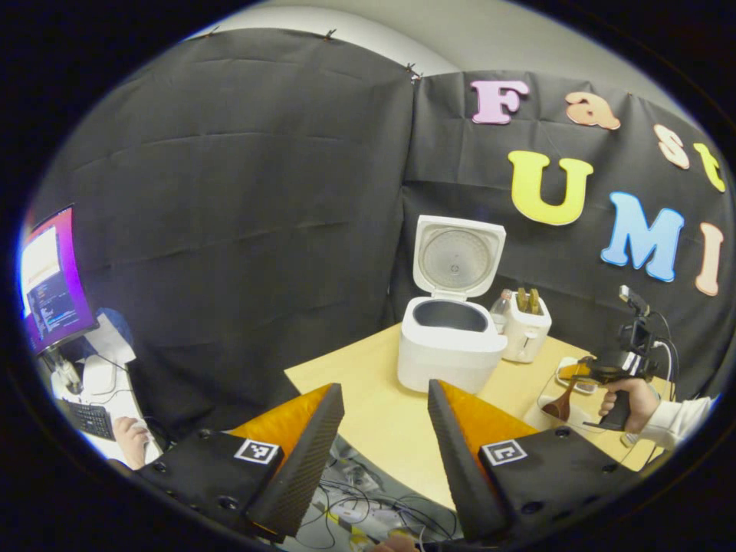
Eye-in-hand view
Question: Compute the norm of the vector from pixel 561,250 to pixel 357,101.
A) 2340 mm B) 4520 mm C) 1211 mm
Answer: C)

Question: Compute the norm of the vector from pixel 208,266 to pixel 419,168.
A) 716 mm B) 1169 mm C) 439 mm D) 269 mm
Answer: B)

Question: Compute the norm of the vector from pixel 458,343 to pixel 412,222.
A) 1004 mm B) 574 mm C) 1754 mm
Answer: A)

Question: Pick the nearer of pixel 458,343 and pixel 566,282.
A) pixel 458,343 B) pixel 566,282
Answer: A)

